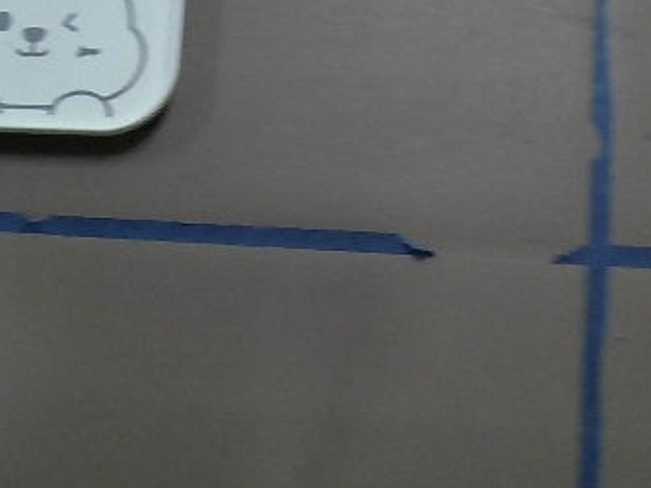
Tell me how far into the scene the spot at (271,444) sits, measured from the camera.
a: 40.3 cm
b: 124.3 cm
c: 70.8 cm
a

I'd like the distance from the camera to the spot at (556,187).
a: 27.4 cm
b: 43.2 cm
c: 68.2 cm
b

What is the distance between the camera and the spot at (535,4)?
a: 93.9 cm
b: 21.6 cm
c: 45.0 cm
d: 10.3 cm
c

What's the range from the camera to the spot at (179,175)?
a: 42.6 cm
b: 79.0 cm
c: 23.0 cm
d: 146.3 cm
a

